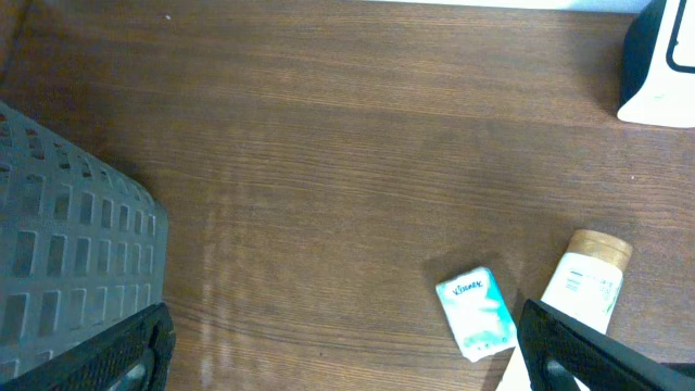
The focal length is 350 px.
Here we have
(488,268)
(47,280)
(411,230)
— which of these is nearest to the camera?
(47,280)

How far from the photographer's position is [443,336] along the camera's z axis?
0.357m

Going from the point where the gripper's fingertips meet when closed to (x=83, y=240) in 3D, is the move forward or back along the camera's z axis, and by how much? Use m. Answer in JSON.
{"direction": "forward", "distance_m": 0.163}

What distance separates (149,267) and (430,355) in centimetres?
30.0

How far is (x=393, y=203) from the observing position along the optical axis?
391mm

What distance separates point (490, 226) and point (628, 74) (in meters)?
0.226

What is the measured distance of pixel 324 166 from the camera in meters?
0.406

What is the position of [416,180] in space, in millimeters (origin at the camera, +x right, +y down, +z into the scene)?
(75, -18, 394)

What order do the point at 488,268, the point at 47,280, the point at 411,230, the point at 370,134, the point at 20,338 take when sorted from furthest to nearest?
the point at 370,134, the point at 411,230, the point at 488,268, the point at 47,280, the point at 20,338

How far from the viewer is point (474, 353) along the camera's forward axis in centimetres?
32.9

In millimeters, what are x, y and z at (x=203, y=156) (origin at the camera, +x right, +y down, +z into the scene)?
(-174, -48, 421)

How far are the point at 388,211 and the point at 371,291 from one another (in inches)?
3.46

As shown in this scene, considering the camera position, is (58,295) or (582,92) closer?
(58,295)

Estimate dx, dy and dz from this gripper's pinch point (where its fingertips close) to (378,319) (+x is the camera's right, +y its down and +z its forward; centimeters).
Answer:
(3.2, 9.4, 27.1)

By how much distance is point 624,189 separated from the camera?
0.374 meters

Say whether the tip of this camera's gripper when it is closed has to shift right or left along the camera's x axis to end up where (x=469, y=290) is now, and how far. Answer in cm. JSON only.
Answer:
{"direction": "right", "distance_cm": 11.7}

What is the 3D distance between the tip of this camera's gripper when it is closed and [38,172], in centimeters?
23.7

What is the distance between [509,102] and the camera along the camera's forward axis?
40.5 centimetres

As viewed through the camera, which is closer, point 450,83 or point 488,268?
point 488,268

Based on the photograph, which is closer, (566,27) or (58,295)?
(58,295)

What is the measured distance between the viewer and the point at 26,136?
0.225 m

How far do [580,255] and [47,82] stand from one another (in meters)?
0.664

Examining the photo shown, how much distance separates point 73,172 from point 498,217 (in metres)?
0.384

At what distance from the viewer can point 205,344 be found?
0.374 meters

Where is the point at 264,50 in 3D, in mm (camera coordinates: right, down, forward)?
(-107, -185, 445)

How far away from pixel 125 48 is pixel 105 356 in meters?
0.519

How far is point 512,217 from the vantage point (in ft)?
1.238
